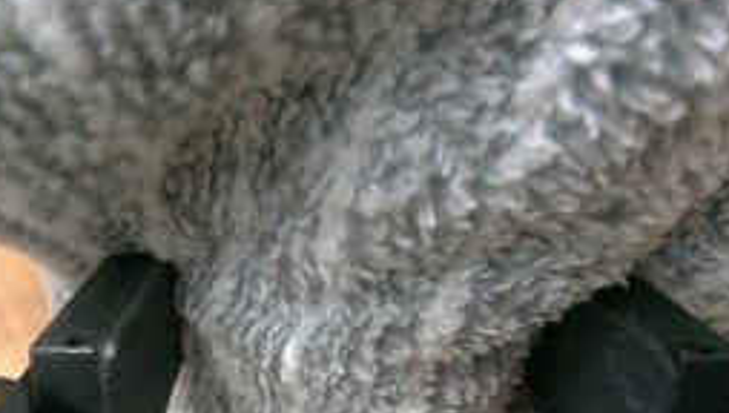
Q: So how far away from us is the towel at (331, 271) in this picture? Tell me briefly.
A: I'd estimate 7.4 cm.
Q: please estimate depth for pixel (81, 405)
Tell me briefly.
A: 6.6 cm from the camera.
Q: Give me the depth of pixel (322, 357). Tell me briefly.
A: Close to 7.7 cm.
Q: Compute the depth of pixel (90, 334) in camera coordinates. Tell me briefly.
A: Roughly 6.7 cm from the viewpoint.
Q: how far away is pixel (101, 67) from the camera in this shot
Tell me briefly.
A: Roughly 6.2 cm.
Q: If I'm looking through this camera, how far away is pixel (144, 285)? Tell me briefly.
A: I'd estimate 7.7 cm.
Q: Can you tell how far pixel (503, 21) is from the camera? Tell me briefly.
A: Its depth is about 6.4 cm.
